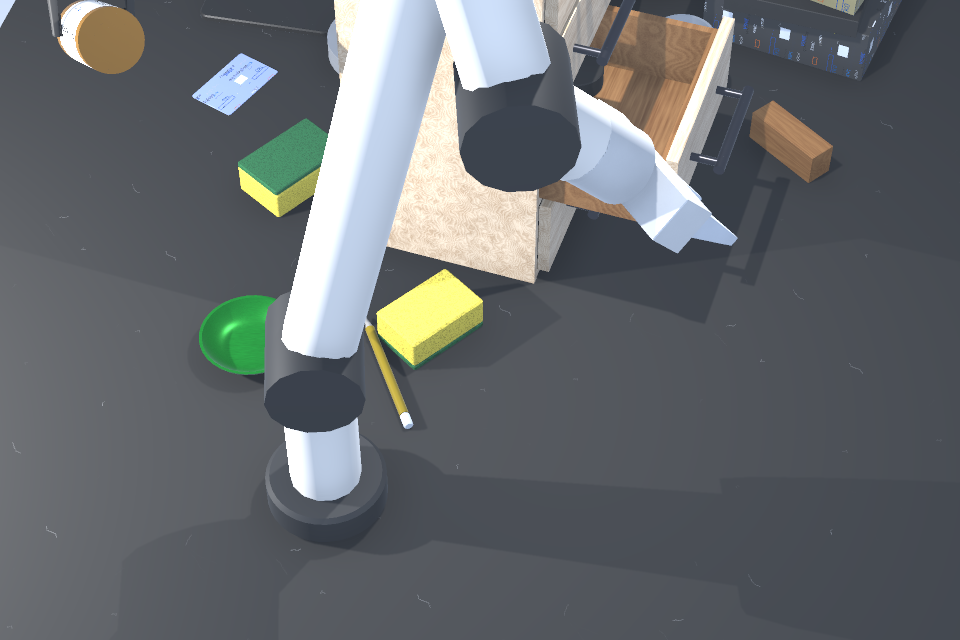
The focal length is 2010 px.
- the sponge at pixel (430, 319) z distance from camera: 6 feet
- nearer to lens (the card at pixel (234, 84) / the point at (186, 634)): the point at (186, 634)
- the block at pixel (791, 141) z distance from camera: 7 feet
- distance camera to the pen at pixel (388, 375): 6 feet
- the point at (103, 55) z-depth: 6 feet
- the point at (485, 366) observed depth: 6 feet
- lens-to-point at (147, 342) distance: 6 feet
